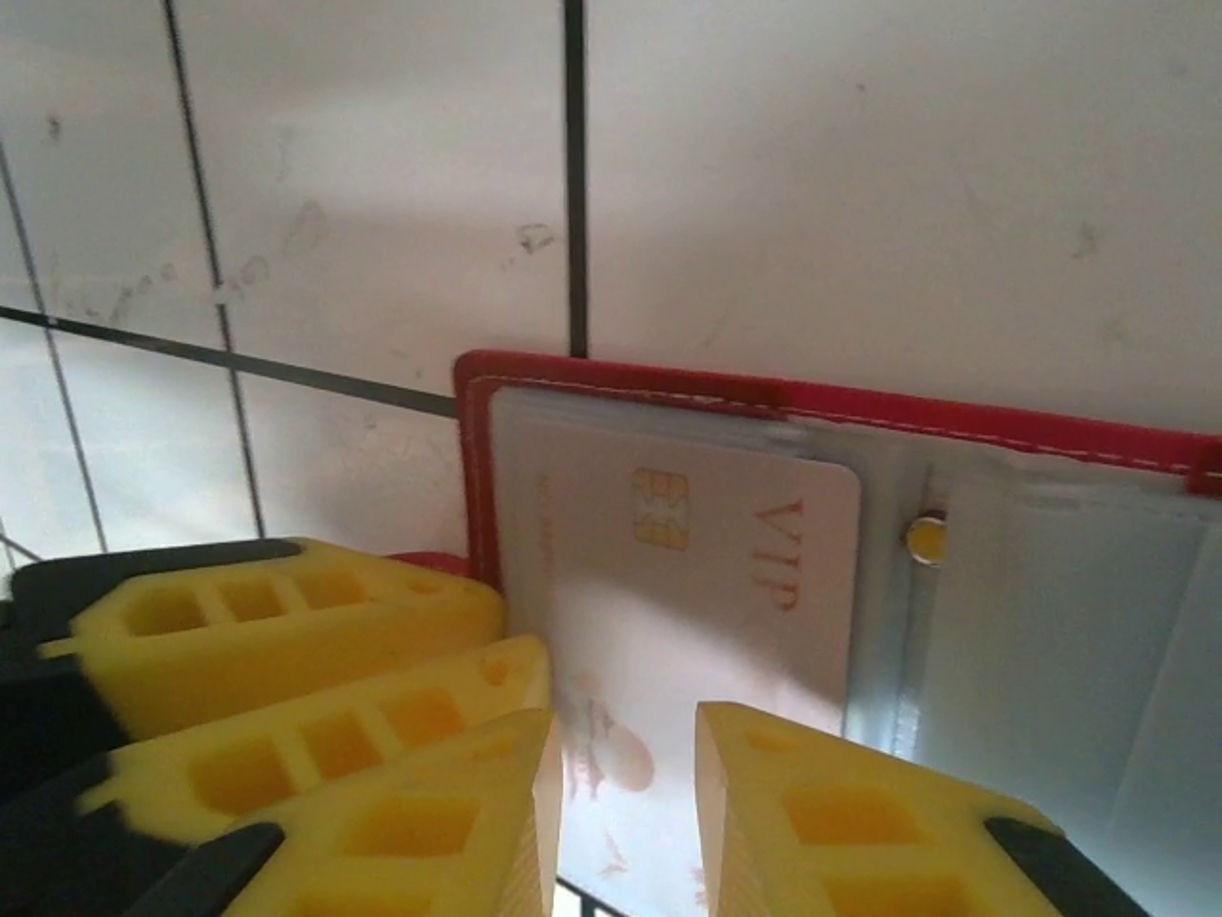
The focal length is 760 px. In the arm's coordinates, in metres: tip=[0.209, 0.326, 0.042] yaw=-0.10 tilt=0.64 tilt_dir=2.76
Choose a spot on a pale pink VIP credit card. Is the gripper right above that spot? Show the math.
Pale pink VIP credit card: pixel (680, 572)
Spot straight below the gripper: (709, 668)
Error right in the image ≈ -0.005 m
Error up in the image ≈ 0.014 m
Image right, in the arm's axes = (cos(yaw), sin(yaw)) = (cos(-0.10), sin(-0.10)) = (0.995, -0.100)
Image up, in the arm's axes = (-sin(yaw), cos(yaw)) = (0.100, 0.995)
Move = error right × image right + error up × image up = -0.005 × (0.995, -0.100) + 0.014 × (0.100, 0.995) = (-0.004, 0.014) m
Goal = tip + move = (0.209, 0.326) + (-0.004, 0.014) = (0.205, 0.340) m
Length of the move = √((-0.004)² + 0.014²) = 0.015 m
Lined up (within 0.02 m)? 0.015 < 0.02, so yes
